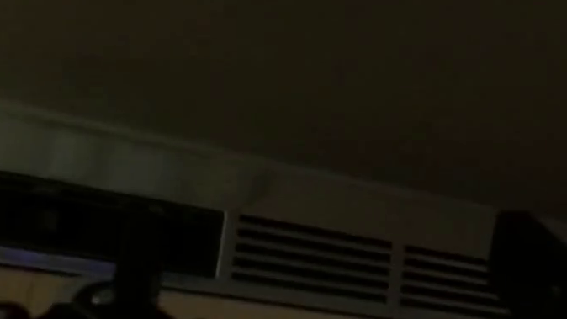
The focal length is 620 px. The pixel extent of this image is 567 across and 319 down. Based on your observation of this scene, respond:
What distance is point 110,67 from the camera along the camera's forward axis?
0.214m

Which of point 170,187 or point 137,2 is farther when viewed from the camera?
point 170,187

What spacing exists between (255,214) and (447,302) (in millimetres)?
113

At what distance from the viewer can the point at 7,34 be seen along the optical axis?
0.643 ft

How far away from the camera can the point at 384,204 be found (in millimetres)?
308

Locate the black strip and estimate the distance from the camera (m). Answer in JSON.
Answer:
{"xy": [0, 211], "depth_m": 0.235}

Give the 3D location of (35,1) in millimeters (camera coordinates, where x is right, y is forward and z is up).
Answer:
(-74, 180, 48)

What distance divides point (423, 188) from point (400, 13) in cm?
14.3

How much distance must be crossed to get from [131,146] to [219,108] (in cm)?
4.6

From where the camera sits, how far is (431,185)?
12.10 inches

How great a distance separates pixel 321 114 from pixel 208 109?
0.044m

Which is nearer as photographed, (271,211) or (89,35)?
(89,35)

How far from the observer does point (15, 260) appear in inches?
9.29

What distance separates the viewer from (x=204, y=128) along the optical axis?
256 mm

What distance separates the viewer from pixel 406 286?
31.0cm

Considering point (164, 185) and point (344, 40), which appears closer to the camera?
point (344, 40)

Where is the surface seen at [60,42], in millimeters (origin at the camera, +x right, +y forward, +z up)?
(-74, 200, 39)

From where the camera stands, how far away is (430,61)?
206 mm
